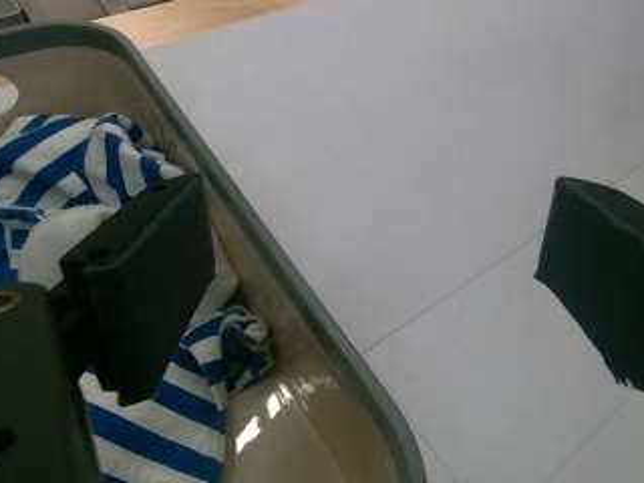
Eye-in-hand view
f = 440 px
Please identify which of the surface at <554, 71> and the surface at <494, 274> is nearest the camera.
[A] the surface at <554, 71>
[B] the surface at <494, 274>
[B]

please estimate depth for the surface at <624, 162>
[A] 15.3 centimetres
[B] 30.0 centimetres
[B]

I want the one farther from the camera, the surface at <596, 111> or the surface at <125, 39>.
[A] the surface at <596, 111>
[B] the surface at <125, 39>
[A]

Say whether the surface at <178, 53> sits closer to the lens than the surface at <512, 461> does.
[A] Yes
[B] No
[B]

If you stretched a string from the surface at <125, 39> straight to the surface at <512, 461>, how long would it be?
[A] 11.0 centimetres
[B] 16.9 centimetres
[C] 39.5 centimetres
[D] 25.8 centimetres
[D]

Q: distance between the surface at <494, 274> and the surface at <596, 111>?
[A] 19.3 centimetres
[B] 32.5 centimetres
[A]

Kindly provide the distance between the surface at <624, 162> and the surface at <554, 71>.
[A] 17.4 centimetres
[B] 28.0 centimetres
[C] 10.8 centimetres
[C]

